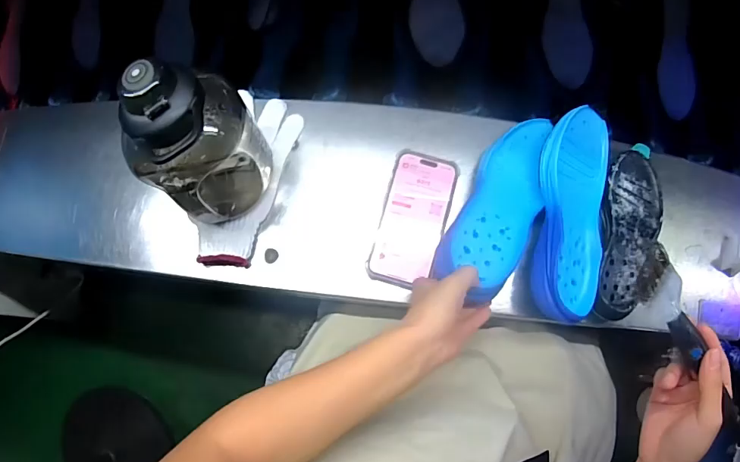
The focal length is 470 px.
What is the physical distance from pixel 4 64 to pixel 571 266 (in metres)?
0.986

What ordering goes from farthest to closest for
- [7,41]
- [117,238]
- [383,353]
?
[7,41] → [117,238] → [383,353]

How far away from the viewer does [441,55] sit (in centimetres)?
61.3

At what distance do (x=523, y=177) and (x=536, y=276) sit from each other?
0.376 feet

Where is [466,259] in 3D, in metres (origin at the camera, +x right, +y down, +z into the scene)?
(0.096, 0.028, 0.457)

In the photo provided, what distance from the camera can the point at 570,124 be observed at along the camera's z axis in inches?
19.31

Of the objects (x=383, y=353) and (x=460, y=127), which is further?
(x=460, y=127)

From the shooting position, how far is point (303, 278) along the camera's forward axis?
0.530m

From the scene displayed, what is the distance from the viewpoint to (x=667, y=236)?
0.522 m

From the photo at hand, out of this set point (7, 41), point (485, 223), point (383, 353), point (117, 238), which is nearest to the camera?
point (383, 353)

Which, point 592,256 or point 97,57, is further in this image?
point 97,57

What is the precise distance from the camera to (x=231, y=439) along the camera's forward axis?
1.004 ft

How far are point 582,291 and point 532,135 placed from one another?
0.624 ft

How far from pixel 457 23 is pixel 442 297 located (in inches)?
16.56

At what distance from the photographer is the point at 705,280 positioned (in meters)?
0.508

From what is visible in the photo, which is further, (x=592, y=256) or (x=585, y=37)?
(x=585, y=37)

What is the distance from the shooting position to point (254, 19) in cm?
61.1

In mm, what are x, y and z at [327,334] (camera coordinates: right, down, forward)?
(-51, 122, 542)

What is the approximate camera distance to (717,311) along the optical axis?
49.2 centimetres

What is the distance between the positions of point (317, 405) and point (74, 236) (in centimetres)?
43.7

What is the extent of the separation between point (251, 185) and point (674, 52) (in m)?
0.663

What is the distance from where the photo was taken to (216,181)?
510mm

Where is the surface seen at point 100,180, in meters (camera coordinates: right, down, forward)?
(-0.366, -0.076, 0.560)
